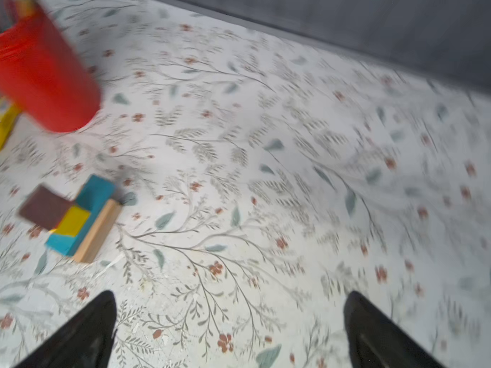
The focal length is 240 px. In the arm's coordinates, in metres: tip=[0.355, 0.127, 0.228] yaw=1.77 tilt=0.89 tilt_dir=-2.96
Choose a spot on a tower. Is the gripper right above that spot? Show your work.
Tower: at (75, 217)
Spot straight below the gripper: (225, 291)
Error right in the image ~ -0.165 m
Error up in the image ~ 0.071 m
Image right, in the arm's axes = (cos(yaw), sin(yaw)) = (cos(1.77), sin(1.77)) = (-0.198, 0.980)
Image up, in the arm's axes = (-sin(yaw), cos(yaw)) = (-0.980, -0.198)
Move = error right * image right + error up * image up = -0.165 * (-0.198, 0.980) + 0.071 * (-0.980, -0.198) = (-0.037, -0.176) m
Target = tip + move = (0.355, 0.127) + (-0.037, -0.176) = (0.318, -0.049) m
Distance to move = sqrt((-0.037)**2 + (-0.176)**2) = 0.180 m
Lined up (within 0.02 m)? 0.180 >= 0.02, so no
